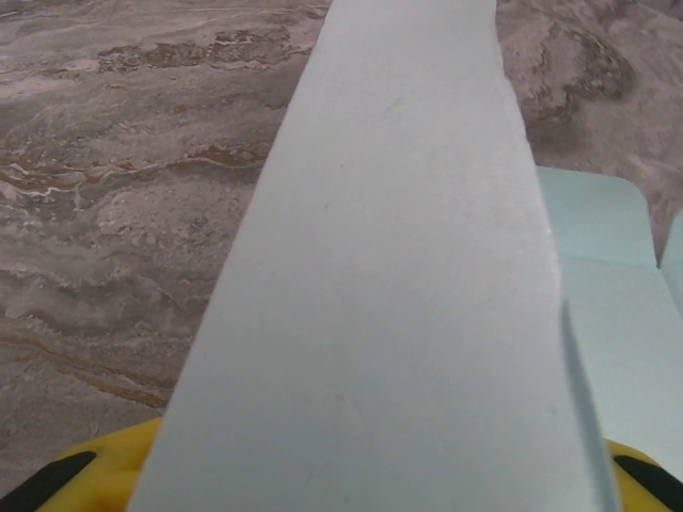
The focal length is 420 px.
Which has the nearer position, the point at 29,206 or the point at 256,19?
the point at 29,206

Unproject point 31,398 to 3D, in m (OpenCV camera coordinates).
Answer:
(-0.099, 0.045, 0.130)

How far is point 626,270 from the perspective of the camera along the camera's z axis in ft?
0.60

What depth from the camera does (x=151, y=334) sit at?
148 millimetres

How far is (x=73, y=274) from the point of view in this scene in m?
0.16

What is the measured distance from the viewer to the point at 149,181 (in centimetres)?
18.9

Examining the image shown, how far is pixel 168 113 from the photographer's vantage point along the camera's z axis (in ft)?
0.72

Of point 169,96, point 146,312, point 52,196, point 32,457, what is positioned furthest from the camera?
point 169,96

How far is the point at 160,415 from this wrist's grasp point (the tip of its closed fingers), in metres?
0.07

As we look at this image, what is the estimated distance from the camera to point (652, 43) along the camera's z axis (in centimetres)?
37.5

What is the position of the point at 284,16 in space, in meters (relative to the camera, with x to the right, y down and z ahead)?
(-0.045, -0.173, 0.298)

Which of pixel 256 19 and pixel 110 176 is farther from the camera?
pixel 256 19

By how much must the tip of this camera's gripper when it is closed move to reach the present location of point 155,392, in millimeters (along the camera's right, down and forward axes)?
(-64, 10, 44)

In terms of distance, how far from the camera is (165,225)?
17.6 centimetres

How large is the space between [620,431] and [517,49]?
0.29 metres

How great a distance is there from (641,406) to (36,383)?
0.673 feet

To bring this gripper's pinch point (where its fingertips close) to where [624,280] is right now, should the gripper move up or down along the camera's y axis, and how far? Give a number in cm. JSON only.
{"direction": "up", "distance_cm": 2.5}

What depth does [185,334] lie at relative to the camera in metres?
0.15

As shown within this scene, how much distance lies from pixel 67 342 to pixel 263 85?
0.566ft

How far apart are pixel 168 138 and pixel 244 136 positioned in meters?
0.04

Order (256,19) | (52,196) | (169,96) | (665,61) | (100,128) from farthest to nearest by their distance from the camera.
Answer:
(665,61) > (256,19) > (169,96) > (100,128) > (52,196)

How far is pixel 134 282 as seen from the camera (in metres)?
0.16

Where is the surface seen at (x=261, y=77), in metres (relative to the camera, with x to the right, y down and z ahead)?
(-0.051, -0.108, 0.250)

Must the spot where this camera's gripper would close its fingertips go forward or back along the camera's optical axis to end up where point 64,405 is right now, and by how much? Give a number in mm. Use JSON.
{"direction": "forward", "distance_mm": 37}

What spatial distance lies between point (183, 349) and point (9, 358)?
5.4cm

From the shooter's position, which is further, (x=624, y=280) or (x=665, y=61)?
(x=665, y=61)

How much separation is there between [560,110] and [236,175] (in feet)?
0.73
